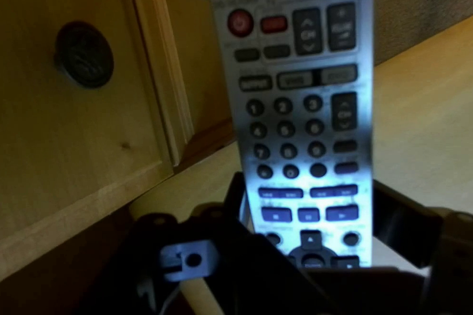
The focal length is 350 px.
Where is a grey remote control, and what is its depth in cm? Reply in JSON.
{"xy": [303, 124], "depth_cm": 12.4}
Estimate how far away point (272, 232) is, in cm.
14.6
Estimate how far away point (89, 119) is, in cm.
19.8
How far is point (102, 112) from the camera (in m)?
0.205
